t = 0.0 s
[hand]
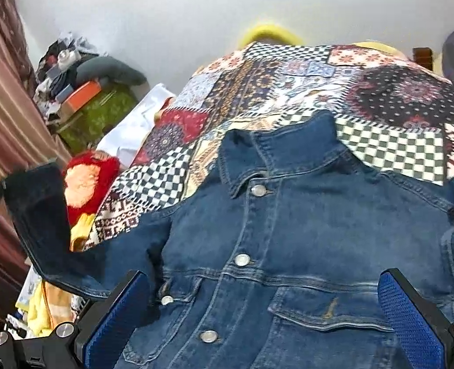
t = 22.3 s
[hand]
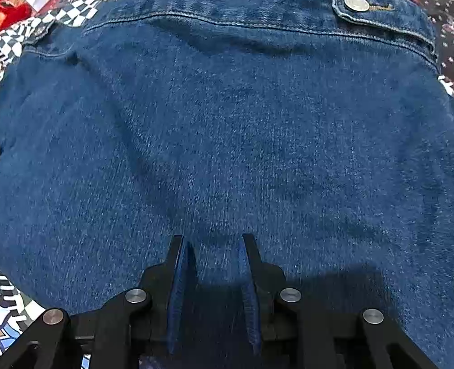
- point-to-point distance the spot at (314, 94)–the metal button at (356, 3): 78 mm
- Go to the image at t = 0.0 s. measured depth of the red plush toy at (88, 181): 718 mm
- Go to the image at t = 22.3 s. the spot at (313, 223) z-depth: 116 mm
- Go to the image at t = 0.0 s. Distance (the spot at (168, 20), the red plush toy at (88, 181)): 1204 mm
